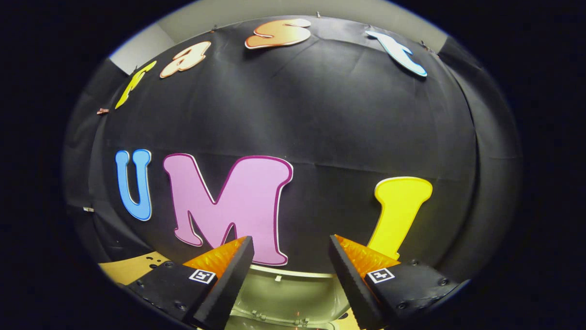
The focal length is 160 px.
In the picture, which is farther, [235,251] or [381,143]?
[381,143]

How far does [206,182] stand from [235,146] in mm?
117

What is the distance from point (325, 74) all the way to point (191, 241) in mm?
607

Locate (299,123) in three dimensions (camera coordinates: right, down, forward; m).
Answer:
(0.012, -0.090, 0.287)

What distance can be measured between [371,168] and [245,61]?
0.42 m

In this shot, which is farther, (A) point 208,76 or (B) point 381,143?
(A) point 208,76

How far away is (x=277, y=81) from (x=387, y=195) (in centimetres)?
35.3

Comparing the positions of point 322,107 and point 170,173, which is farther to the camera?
point 170,173

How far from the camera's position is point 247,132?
29.8 centimetres

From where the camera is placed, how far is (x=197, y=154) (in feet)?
1.01

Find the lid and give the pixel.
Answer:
(285,294)

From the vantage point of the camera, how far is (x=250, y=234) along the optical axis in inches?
11.96

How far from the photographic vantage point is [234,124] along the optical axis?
30.0 cm

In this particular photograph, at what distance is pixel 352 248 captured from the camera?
104 millimetres

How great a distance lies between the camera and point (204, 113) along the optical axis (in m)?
0.31

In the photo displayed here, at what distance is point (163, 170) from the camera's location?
0.32 metres

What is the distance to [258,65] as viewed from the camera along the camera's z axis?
0.30 m

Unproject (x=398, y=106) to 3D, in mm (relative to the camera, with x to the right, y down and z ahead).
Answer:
(233, -150, 262)
